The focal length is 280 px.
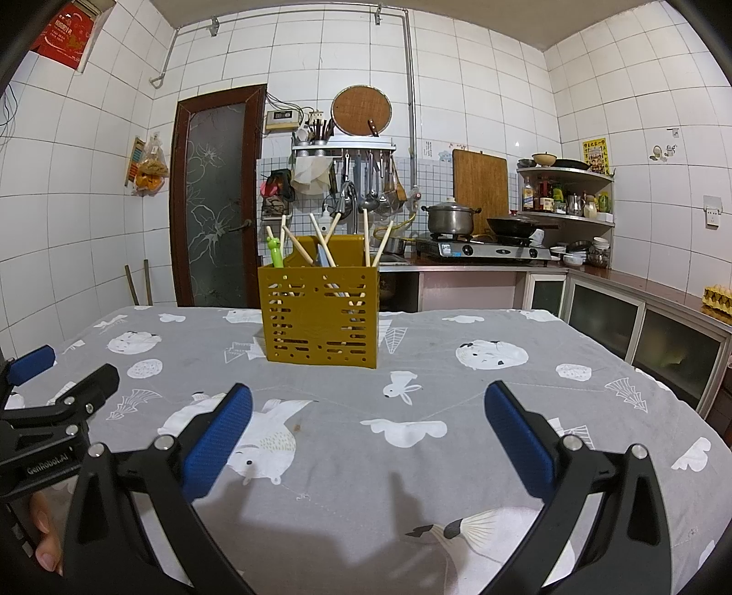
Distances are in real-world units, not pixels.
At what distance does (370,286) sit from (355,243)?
0.091 meters

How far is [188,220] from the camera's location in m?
1.489

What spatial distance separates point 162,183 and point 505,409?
2050 millimetres

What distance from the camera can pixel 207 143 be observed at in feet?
4.511

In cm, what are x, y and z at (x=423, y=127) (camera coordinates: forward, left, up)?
(152.3, -36.0, 110.2)

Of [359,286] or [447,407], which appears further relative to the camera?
[359,286]

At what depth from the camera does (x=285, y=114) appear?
136.1 centimetres

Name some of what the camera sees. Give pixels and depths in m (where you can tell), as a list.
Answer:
- green utensil handle (276, 254): 0.380 m
- wok (515, 225): 1.341 m
- yellow slotted utensil holder (319, 316): 0.345 m
- counter (661, 290)
- gas stove (485, 252): 1.245 m
- steel pot (451, 219): 1.309 m

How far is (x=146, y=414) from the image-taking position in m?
0.217

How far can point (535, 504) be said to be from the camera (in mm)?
136

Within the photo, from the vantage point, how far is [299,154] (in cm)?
139.3

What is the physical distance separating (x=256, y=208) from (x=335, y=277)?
1.446m

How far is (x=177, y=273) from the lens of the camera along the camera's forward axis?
1553 mm

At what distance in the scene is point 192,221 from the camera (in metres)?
1.495

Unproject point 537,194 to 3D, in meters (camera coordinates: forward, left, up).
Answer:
(1.621, -1.205, 0.748)

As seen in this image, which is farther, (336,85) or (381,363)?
(336,85)

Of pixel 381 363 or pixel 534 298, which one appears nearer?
pixel 381 363

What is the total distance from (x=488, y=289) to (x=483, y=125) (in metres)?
1.213
